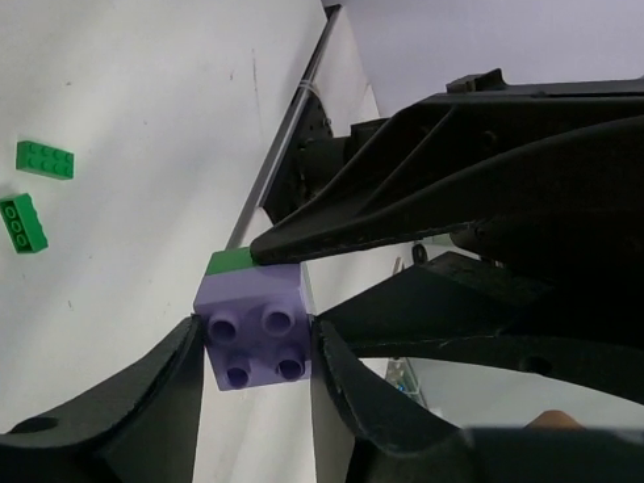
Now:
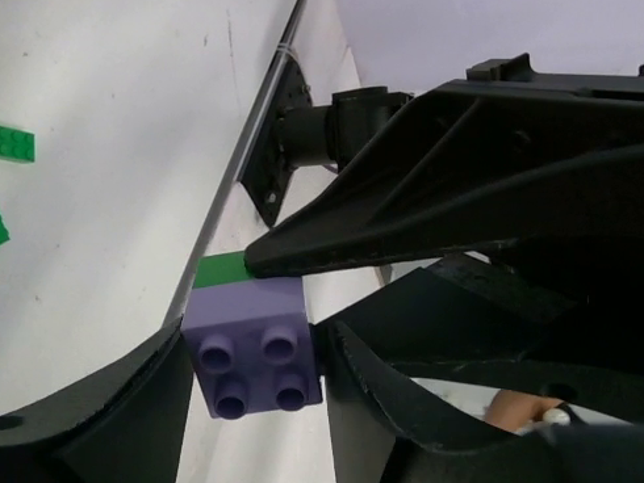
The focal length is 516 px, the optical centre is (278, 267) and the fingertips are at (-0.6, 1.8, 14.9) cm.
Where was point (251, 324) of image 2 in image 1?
[254, 301]
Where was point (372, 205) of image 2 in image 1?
[361, 200]
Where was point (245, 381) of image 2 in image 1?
[249, 354]
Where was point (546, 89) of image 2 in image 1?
[510, 95]
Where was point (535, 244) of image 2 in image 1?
[513, 236]
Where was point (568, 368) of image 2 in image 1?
[541, 340]
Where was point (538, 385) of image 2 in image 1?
[516, 360]
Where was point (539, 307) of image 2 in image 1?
[519, 293]
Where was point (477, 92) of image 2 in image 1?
[453, 101]
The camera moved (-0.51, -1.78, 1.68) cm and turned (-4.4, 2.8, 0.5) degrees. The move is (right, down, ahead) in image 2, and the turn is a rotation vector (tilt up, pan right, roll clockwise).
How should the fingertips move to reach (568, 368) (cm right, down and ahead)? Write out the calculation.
Same point in image 1: (541, 340)
Lens distortion: small
Without the rotation = (541, 340) rotated by (4.4, -2.8, -0.5) degrees = (509, 297)
Shift in y = 297 - 368 = -71 px
Pixels from centre = 297 - 267 = 30 px
Depth = (focal length * move down - pixels from centre * move ahead) / shift = (516 * (-1.78) - 30 * 1.68) / (-71) = (-918.48 - 50.4) / (-71) = -968.88 / (-71) = 13.6 cm
Right of the camera = (x - centre x) * depth / focal length = (568 - 278) * 13.6 / 516 = 7.6 cm
Down from the camera = (y - centre y) * depth / focal length = (368 - 267) * 13.6 / 516 = 2.7 cm
From the fingertips = (right, down, depth) - fingertips = (7.6, 2.7, 13.6) - (-0.6, 1.8, 14.9) = (8.2, 0.9, -1.3) cm
Would the fingertips close on that exact spot? no
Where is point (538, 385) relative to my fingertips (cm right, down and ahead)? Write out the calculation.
Same point in image 1: (516, 360)
Lens distortion: small
Without the rotation = (516, 360) rotated by (4.4, -2.8, -0.5) degrees = (484, 316)
Shift in y = 316 - 385 = -69 px
Pixels from centre = 316 - 267 = 49 px
Depth = (focal length * move down - pixels from centre * move ahead) / shift = (516 * (-1.78) - 49 * 1.68) / (-69) = (-918.48 - 82.32) / (-69) = -1000.8 / (-69) = 14.5 cm
Right of the camera = (x - centre x) * depth / focal length = (538 - 278) * 14.5 / 516 = 7.3 cm
Down from the camera = (y - centre y) * depth / focal length = (385 - 267) * 14.5 / 516 = 3.3 cm
From the fingertips = (right, down, depth) - fingertips = (7.3, 3.3, 14.5) - (-0.6, 1.8, 14.9) = (7.9, 1.5, -0.4) cm
Would the fingertips close on that exact spot? no
